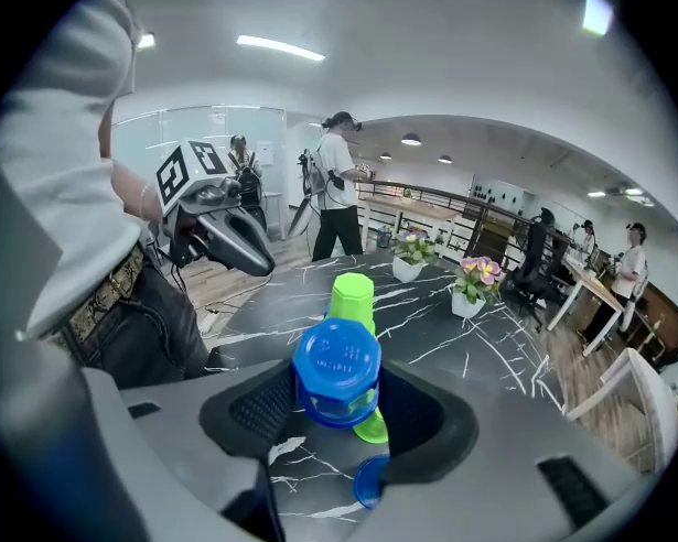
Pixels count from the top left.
the blue cup located at (x=337, y=371) depth from viewpoint ... 88 mm.
depth difference (the surface at (x=282, y=234) farther than the surface at (x=400, y=281)) ... 2209 mm.
farther target (the surface at (x=293, y=198), the surface at (x=267, y=196)) ... The surface at (x=293, y=198).
depth reading for the surface at (x=301, y=320) ... 340 mm.
distance from camera to the surface at (x=487, y=343) ... 283 mm.
depth to the surface at (x=212, y=361) ... 233 mm.
the surface at (x=400, y=281) distance from the surface at (x=282, y=234) ... 2564 mm.
